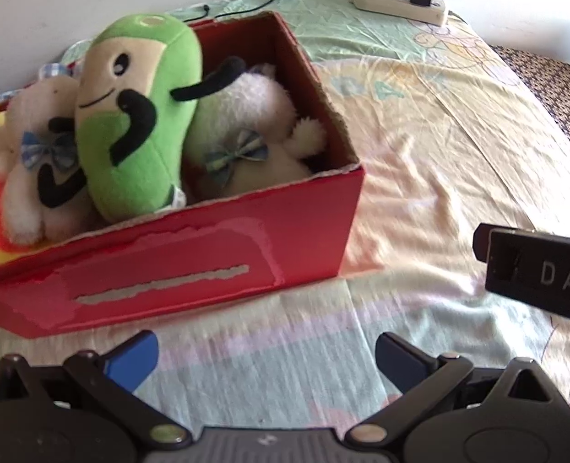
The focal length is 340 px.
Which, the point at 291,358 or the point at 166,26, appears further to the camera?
the point at 291,358

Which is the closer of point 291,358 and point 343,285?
point 291,358

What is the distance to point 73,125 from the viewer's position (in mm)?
168

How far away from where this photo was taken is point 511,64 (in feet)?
2.083

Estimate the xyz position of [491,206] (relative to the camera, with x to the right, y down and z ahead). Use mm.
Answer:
(204, -27, 291)

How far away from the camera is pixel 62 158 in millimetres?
168

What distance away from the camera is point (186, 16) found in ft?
1.662

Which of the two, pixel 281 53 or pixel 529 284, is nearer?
pixel 529 284

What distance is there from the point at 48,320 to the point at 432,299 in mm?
302

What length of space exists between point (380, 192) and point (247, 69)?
0.532ft

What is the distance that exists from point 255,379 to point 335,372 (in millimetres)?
57

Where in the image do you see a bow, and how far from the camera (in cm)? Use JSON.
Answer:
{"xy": [250, 144], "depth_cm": 19.4}

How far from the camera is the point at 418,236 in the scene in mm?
278

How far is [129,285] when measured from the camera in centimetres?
19.0

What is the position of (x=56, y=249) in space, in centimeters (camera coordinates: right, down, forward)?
(-11.2, 0.7, 14.0)

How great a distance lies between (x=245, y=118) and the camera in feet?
0.623

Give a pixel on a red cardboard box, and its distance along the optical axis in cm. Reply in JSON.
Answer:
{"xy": [177, 277], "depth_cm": 19.6}

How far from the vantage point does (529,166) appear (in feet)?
1.037

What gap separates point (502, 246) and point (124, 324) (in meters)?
0.261
